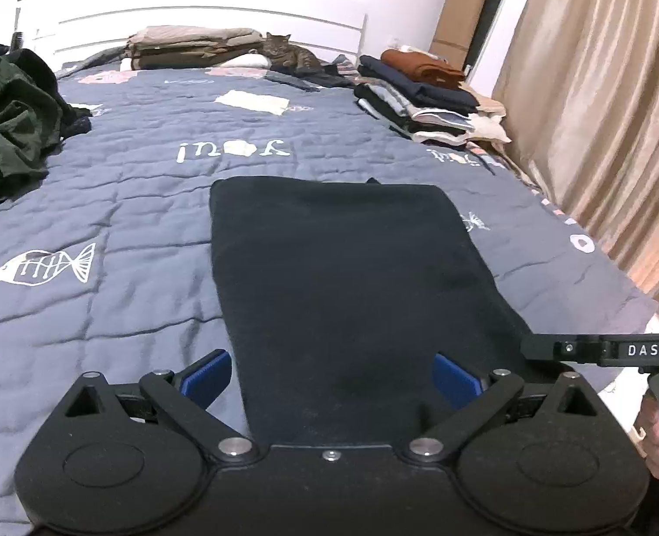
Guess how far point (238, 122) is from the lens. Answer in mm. 649 millimeters, roughly.
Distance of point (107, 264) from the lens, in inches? Point (107, 264) sits about 10.6 inches away.
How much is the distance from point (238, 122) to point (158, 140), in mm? approx 207 millimeters
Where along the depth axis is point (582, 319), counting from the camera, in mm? About 379 millimeters.
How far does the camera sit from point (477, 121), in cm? It's about 144.1 centimeters away.
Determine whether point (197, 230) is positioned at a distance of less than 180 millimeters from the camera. Nope.
